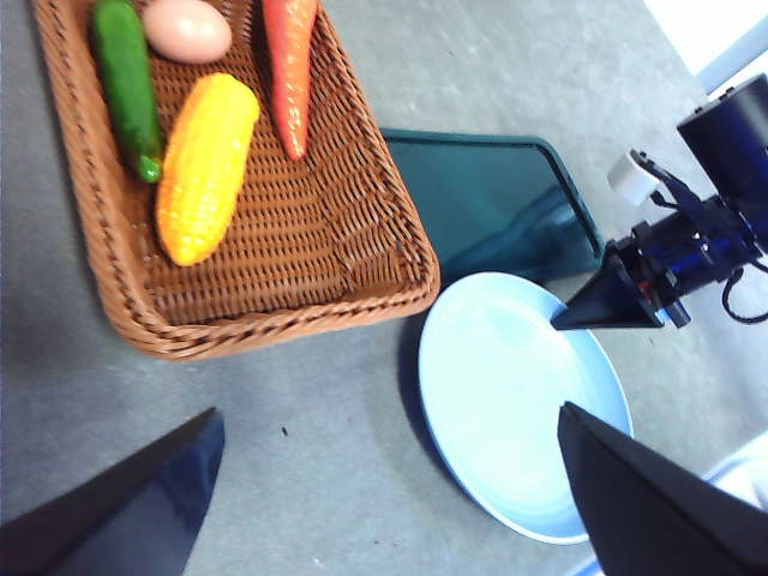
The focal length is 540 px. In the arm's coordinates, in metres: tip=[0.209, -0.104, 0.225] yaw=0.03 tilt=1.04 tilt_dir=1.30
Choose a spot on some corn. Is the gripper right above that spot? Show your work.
Corn: pixel (207, 166)
Going straight down, the gripper lands at: (210, 561)
Gap right in the image ≈ -0.052 m
Gap up in the image ≈ 0.192 m
Image right, in the arm's axes = (cos(yaw), sin(yaw)) = (cos(0.03), sin(0.03)) = (1.000, 0.030)
Image up, in the arm's axes = (-sin(yaw), cos(yaw)) = (-0.030, 1.000)
Move = gap right · image right + gap up · image up = -0.052 · (1.000, 0.030) + 0.192 · (-0.030, 1.000) = (-0.058, 0.190) m
New position = tip + move = (0.209, -0.104) + (-0.058, 0.190) = (0.151, 0.086) m
Length of the move = √((-0.058)² + 0.190²) = 0.199 m
Lined up (within 0.02 m)? 0.199 ≥ 0.02, so no
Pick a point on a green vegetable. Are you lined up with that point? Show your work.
Green vegetable: pixel (126, 84)
Going straight down, the gripper lands at: (210, 561)
Gap right in the image ≈ -0.109 m
Gap up in the image ≈ 0.250 m
Image right, in the arm's axes = (cos(yaw), sin(yaw)) = (cos(0.03), sin(0.03)) = (1.000, 0.030)
Image up, in the arm's axes = (-sin(yaw), cos(yaw)) = (-0.030, 1.000)
Move = gap right · image right + gap up · image up = -0.109 · (1.000, 0.030) + 0.250 · (-0.030, 1.000) = (-0.116, 0.247) m
New position = tip + move = (0.209, -0.104) + (-0.116, 0.247) = (0.093, 0.143) m
Length of the move = √((-0.116)² + 0.247²) = 0.273 m
Lined up (within 0.02 m)? 0.273 ≥ 0.02, so no
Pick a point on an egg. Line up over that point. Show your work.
Egg: pixel (187, 29)
Going straight down, the gripper lands at: (210, 561)
Gap right in the image ≈ -0.087 m
Gap up in the image ≈ 0.314 m
Image right, in the arm's axes = (cos(yaw), sin(yaw)) = (cos(0.03), sin(0.03)) = (1.000, 0.030)
Image up, in the arm's axes = (-sin(yaw), cos(yaw)) = (-0.030, 1.000)
Move = gap right · image right + gap up · image up = -0.087 · (1.000, 0.030) + 0.314 · (-0.030, 1.000) = (-0.096, 0.311) m
New position = tip + move = (0.209, -0.104) + (-0.096, 0.311) = (0.113, 0.207) m
Length of the move = √((-0.096)² + 0.311²) = 0.325 m
Lined up before the move (within 0.02 m)? 0.325 ≥ 0.02, so no
